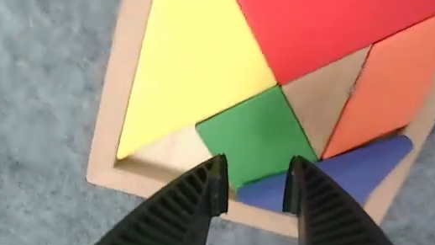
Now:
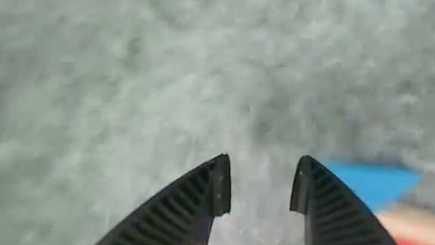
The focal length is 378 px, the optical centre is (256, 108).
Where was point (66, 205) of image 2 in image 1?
out of view
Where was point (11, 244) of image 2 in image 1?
out of view
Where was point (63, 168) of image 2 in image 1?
out of view
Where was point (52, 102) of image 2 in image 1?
out of view
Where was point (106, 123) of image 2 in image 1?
out of view
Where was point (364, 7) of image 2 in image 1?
out of view
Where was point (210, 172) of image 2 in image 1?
on the gripper
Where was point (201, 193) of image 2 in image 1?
on the gripper
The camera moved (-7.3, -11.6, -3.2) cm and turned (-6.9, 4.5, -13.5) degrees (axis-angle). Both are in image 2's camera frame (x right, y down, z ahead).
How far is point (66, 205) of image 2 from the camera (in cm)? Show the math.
In image 1: out of view, so can't triangulate
Depth by eye ~ 15.3 cm
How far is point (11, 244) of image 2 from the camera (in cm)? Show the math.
In image 1: out of view, so can't triangulate
Depth by eye ~ 16.5 cm
